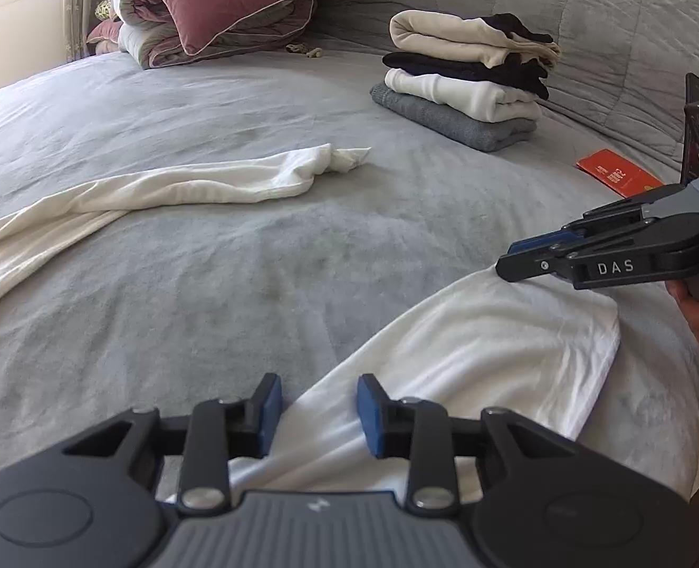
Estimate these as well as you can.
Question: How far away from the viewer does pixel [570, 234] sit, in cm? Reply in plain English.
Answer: The z-distance from the camera to pixel [570, 234] is 22.5 centimeters.

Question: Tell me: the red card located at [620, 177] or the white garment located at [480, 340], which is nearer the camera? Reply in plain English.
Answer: Of the white garment located at [480, 340] and the red card located at [620, 177], the one nearer the lens is the white garment.

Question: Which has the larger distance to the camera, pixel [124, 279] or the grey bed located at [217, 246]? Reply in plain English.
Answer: Of pixel [124, 279] and the grey bed located at [217, 246], the one with the larger depth is the grey bed located at [217, 246].

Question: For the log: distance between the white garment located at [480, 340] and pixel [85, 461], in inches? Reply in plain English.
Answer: The white garment located at [480, 340] and pixel [85, 461] are 7.2 inches apart.

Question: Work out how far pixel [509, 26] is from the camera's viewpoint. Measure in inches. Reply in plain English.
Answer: Pixel [509, 26] lies at roughly 14.3 inches from the camera.

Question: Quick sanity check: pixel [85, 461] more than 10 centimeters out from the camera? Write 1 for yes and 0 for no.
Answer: 0

